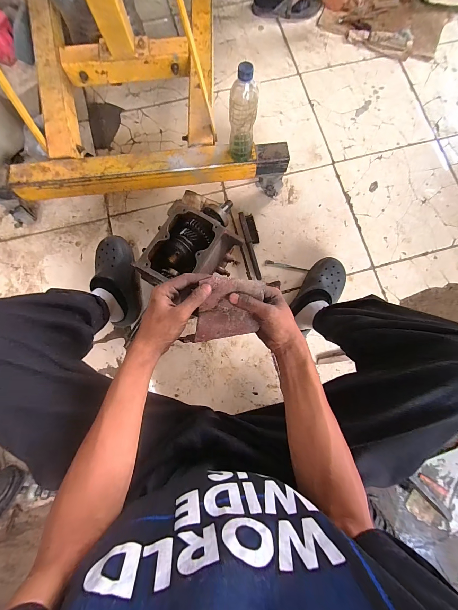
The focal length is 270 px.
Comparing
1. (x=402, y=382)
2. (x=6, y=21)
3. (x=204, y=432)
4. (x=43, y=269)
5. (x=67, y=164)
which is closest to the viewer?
(x=402, y=382)

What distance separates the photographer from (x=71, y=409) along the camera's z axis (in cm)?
40.2

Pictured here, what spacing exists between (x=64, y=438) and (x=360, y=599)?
38.8 centimetres

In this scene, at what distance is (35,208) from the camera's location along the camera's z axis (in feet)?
2.88

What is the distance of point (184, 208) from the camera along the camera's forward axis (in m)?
0.68

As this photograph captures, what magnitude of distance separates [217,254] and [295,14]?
1.13 meters

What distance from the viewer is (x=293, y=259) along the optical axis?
2.898ft

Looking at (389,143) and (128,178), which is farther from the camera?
(389,143)

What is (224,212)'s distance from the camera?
73.8 centimetres

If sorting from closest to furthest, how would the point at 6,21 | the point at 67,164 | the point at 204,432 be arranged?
the point at 204,432, the point at 67,164, the point at 6,21

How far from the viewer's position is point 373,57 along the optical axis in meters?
1.04

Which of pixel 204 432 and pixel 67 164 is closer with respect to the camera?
pixel 204 432

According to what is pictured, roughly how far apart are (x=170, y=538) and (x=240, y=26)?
1.55 meters

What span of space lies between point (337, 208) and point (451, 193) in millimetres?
397

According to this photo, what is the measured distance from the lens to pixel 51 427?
0.38 metres

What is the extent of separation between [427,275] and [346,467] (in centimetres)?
78.9

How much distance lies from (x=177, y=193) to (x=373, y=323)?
28.88 inches

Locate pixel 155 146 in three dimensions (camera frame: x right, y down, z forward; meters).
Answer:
(-0.265, -0.568, 0.962)

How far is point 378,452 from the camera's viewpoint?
0.38 meters

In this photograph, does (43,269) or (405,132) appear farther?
(405,132)

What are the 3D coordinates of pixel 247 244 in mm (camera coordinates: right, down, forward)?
(59, -195, 869)

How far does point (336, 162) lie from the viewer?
953mm

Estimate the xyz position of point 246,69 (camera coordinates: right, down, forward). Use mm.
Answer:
(36, -482, 548)
